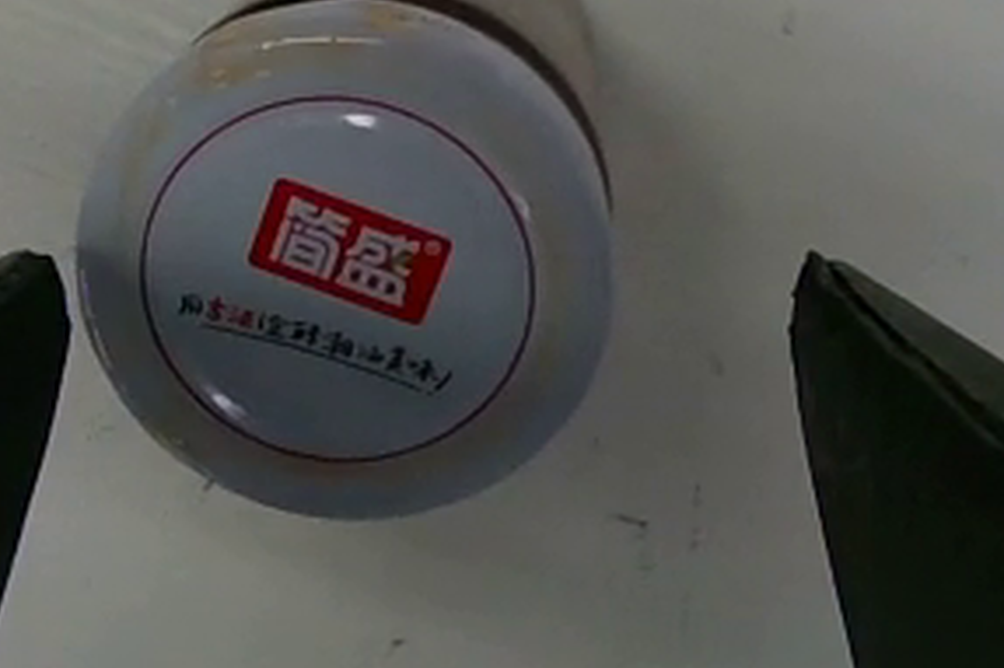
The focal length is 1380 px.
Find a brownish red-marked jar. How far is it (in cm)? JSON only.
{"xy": [348, 253], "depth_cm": 15.1}
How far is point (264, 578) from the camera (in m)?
0.276
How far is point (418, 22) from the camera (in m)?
0.149
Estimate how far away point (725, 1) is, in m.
0.238
